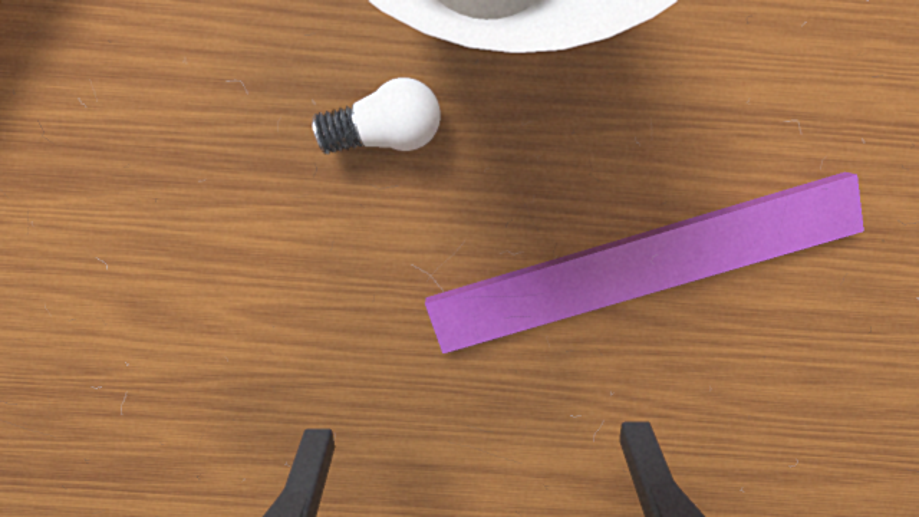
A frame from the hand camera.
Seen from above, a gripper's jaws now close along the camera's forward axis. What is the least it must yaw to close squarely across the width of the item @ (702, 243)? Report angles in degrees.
18

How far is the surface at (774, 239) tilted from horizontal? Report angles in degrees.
0

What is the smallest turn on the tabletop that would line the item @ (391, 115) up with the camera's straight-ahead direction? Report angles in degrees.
78

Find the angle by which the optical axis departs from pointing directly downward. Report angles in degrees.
17

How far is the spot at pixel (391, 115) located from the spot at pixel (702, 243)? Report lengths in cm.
12

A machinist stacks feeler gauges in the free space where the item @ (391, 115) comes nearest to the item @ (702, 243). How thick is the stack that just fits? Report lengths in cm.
5

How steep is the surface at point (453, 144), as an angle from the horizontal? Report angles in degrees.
0

